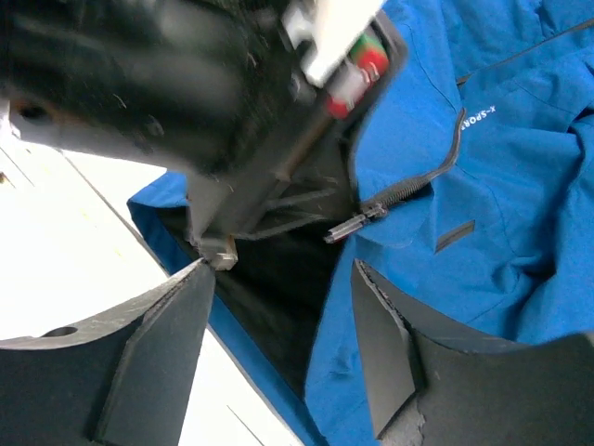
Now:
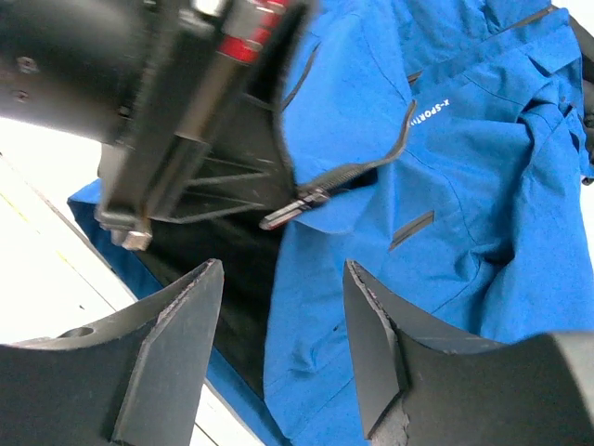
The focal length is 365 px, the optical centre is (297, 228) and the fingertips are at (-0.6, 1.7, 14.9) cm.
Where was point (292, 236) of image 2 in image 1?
[352, 249]
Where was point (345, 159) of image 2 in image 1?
[403, 172]
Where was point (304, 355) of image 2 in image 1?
[346, 359]
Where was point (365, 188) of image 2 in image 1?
[419, 200]
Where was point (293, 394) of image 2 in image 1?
[331, 395]
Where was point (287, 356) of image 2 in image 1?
[330, 360]
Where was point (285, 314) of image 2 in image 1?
[334, 321]
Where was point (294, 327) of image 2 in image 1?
[341, 333]
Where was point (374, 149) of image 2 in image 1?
[427, 159]
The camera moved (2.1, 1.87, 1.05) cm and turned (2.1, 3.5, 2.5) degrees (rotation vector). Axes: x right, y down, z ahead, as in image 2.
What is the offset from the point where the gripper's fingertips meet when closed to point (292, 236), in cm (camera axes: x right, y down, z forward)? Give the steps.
Match in image 1: (352, 249)
Lens distortion: small
Corrected for the turn = (352, 249) rotated by (-2.1, -3.5, -2.5) degrees = (331, 260)
Shift in x = 331 - 292 = 39 px
Pixels from centre = 331 - 297 = 34 px
Depth = (focal length * move right - pixels from centre * move ahead) / shift = (365 * 2.1 - 34 * 1.05) / 39 = (766.5 - 35.7) / 39 = 730.8 / 39 = 18.7 cm
Right of the camera = (x - centre x) * depth / focal length = (292 - 297) * 18.7 / 365 = -0.3 cm
Down from the camera = (y - centre y) * depth / focal length = (236 - 228) * 18.7 / 365 = 0.4 cm
Offset = (right, down, depth) - fingertips = (-0.3, 0.4, 18.7) - (-0.6, 1.7, 14.9) = (0.3, -1.3, 3.8) cm
If I closed now, would that point be between the fingertips? no
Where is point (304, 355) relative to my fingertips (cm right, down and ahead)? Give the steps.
Match in image 1: (346, 359)
Lens distortion: small
Corrected for the turn = (346, 359) rotated by (-2.1, -3.5, -2.5) degrees = (330, 372)
Shift in x = 330 - 304 = 26 px
Pixels from centre = 330 - 297 = 33 px
Depth = (focal length * move right - pixels from centre * move ahead) / shift = (365 * 2.1 - 33 * 1.05) / 26 = (766.5 - 34.65) / 26 = 731.85 / 26 = 28.1 cm
Right of the camera = (x - centre x) * depth / focal length = (304 - 297) * 28.1 / 365 = 0.5 cm
Down from the camera = (y - centre y) * depth / focal length = (355 - 228) * 28.1 / 365 = 9.8 cm
Offset = (right, down, depth) - fingertips = (0.5, 9.8, 28.1) - (-0.6, 1.7, 14.9) = (1.1, 8.1, 13.2) cm
If I closed now, would that point be between the fingertips? no
